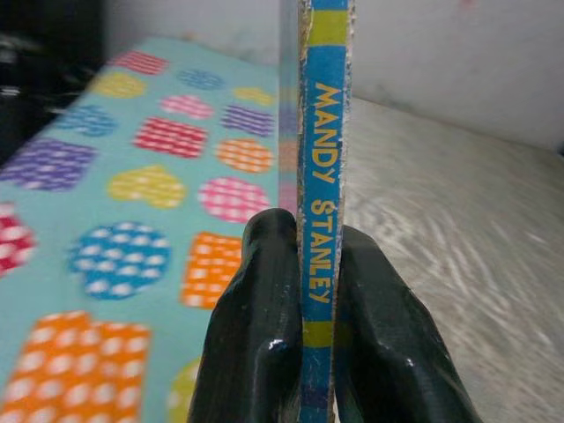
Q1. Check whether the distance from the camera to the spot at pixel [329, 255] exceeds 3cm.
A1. Yes.

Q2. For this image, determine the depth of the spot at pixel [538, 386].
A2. 52.5cm.

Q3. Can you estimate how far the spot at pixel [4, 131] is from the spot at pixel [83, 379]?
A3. 65.1cm.

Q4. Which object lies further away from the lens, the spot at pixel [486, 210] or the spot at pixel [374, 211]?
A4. The spot at pixel [486, 210].

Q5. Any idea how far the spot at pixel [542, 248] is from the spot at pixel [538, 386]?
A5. 43.5cm.

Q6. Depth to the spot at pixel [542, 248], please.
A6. 84.8cm.

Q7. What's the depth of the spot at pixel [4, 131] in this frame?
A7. 75.9cm.

